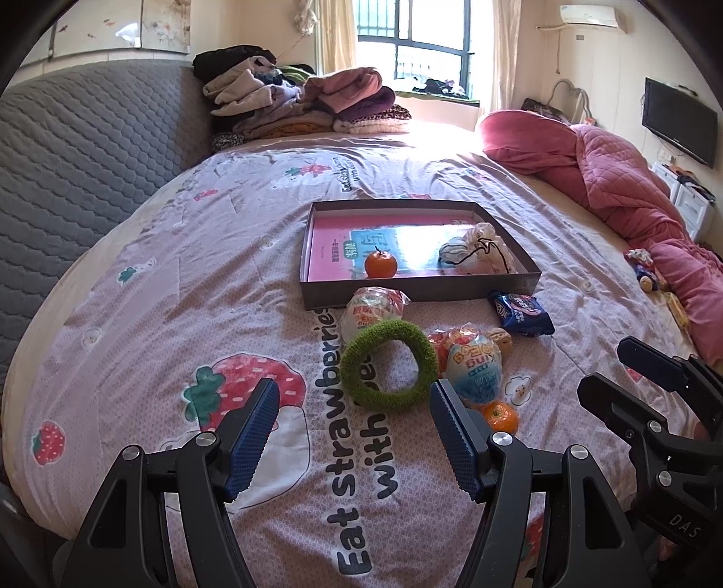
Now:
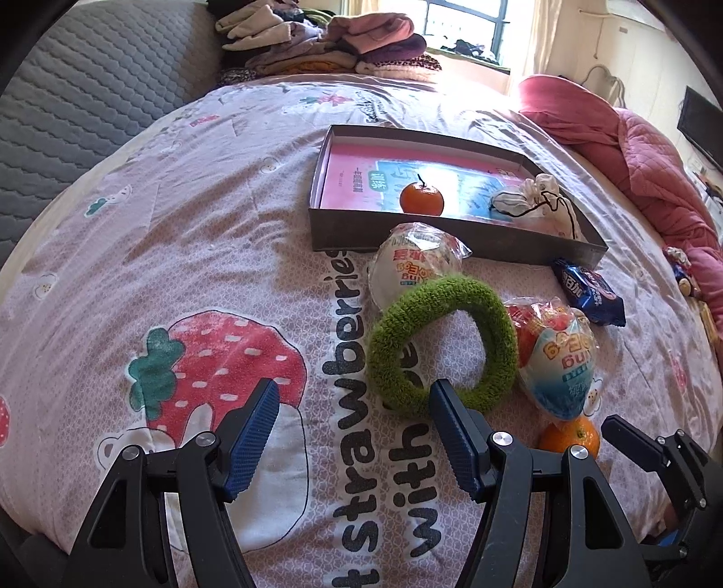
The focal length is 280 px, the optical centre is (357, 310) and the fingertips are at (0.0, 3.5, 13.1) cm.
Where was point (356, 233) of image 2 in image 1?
[334, 295]
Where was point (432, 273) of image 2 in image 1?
[376, 319]
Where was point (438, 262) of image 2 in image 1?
[380, 312]
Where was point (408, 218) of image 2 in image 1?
[368, 282]
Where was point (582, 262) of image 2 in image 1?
[519, 289]
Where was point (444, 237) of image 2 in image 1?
[388, 294]
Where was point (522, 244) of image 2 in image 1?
[458, 286]
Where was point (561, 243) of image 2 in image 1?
[495, 278]
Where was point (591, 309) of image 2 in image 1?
[515, 326]
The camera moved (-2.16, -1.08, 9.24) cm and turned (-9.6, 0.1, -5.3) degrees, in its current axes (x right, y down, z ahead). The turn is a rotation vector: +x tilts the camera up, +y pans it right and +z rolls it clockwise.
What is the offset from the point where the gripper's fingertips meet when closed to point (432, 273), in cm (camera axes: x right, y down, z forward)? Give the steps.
Same point in image 1: (376, 319)
Lens distortion: small
Without the rotation = (376, 319) rotated by (9.6, -0.1, 5.3) degrees = (377, 274)
Parallax in x = 377 - 432 = -55 px
Pixels from centre = 377 - 357 = 20 px
Depth = (focal length * move right - pixels from centre * move ahead) / parallax = (280 * (-2.16) - 20 * 9.24) / (-55) = (-604.8 - 184.8) / (-55) = -789.6 / (-55) = 14.4 cm
Right of the camera = (x - centre x) * depth / focal length = (432 - 357) * 14.4 / 280 = 3.9 cm
Down from the camera = (y - centre y) * depth / focal length = (273 - 310) * 14.4 / 280 = -1.9 cm
Offset = (right, down, depth) - fingertips = (3.9, -1.9, 14.4) - (0.0, 3.5, 13.1) = (3.9, -5.4, 1.3) cm
Between the fingers? no
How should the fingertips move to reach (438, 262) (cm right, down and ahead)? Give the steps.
Same point in image 1: (380, 312)
Lens distortion: small
Without the rotation = (380, 312) rotated by (9.6, -0.1, 5.3) degrees = (382, 267)
Parallax in x = 382 - 438 = -56 px
Pixels from centre = 382 - 357 = 25 px
Depth = (focal length * move right - pixels from centre * move ahead) / parallax = (280 * (-2.16) - 25 * 9.24) / (-56) = (-604.8 - 231) / (-56) = -835.8 / (-56) = 14.9 cm
Right of the camera: about 4.5 cm
Down from the camera: about -2.7 cm
Offset = (right, down, depth) - fingertips = (4.5, -2.7, 14.9) - (0.0, 3.5, 13.1) = (4.5, -6.2, 1.8) cm
Between the fingers? no
